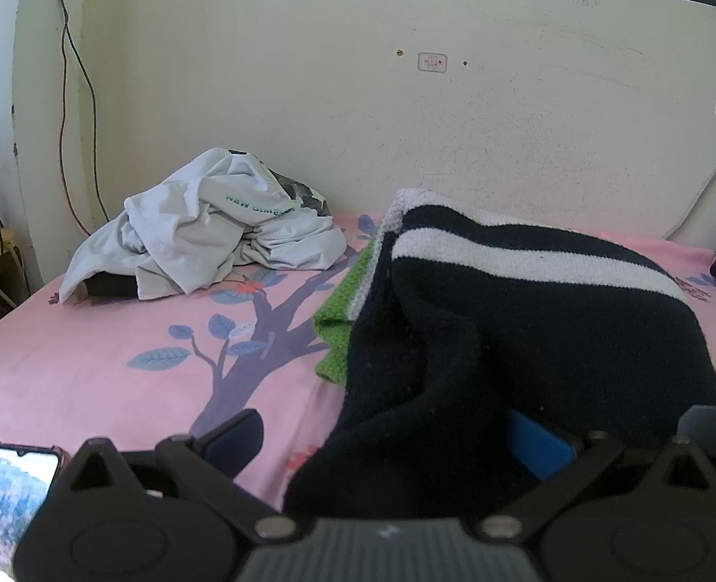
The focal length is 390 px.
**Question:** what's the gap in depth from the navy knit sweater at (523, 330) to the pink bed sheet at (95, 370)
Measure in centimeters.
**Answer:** 6.6 cm

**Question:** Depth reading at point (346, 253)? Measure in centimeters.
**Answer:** 39.9 cm

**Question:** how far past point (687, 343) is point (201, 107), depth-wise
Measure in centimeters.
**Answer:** 33.8 cm

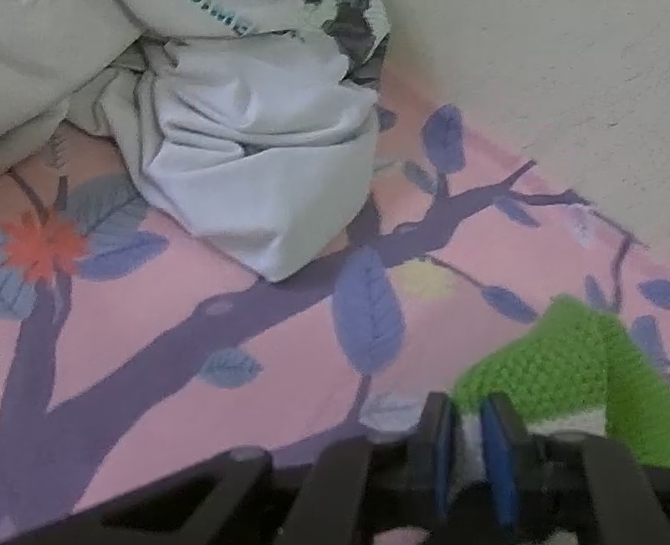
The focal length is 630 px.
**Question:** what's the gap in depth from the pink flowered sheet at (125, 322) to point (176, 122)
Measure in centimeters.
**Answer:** 3.4 cm

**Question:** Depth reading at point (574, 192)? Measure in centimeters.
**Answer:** 32.0 cm

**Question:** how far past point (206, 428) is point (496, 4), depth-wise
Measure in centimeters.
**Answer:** 12.5 cm

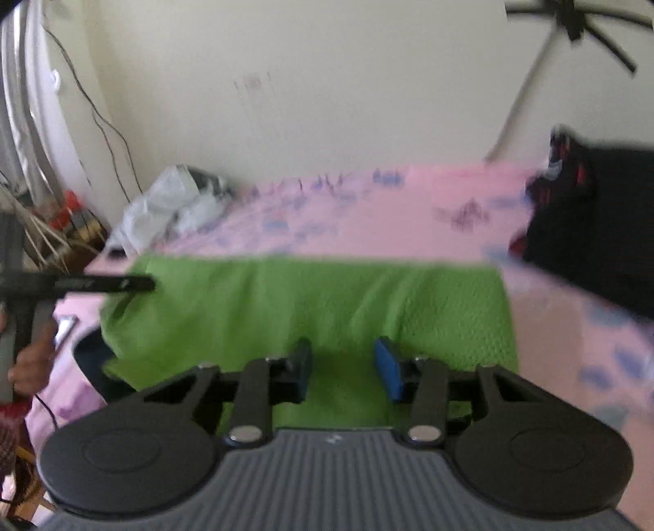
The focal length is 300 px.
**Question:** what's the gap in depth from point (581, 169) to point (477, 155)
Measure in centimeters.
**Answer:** 15.1 cm

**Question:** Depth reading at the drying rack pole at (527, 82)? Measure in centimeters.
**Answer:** 27.9 cm

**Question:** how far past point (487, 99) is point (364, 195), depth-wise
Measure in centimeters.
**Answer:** 12.0 cm

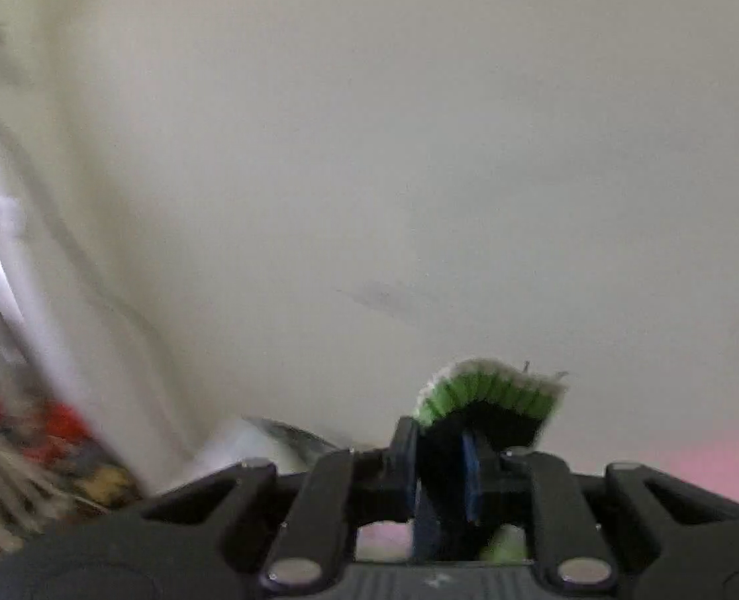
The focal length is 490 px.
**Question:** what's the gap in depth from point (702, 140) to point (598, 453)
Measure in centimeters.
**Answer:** 15.5 cm

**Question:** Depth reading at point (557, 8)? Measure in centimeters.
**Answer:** 28.6 cm

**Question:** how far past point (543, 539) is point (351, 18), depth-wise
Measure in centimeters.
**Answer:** 32.2 cm

